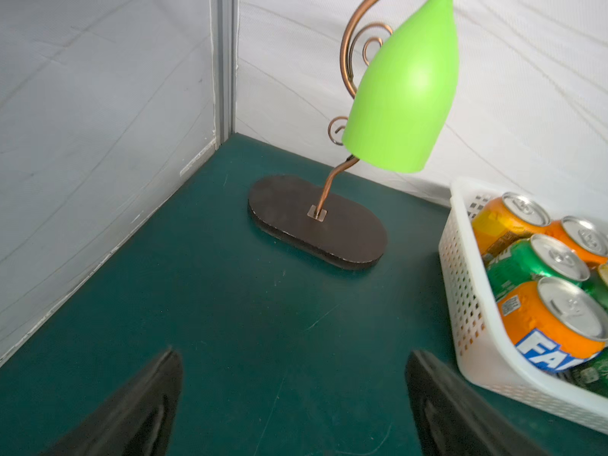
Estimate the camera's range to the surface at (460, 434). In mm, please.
Roughly 67 millimetres.

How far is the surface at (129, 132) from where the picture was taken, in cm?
Roughly 30.9 centimetres.

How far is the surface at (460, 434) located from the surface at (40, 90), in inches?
Roughly 13.3 inches.

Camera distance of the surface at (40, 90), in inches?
Roughly 8.1 inches.

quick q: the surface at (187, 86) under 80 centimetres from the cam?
Yes.

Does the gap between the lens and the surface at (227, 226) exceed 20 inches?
No.

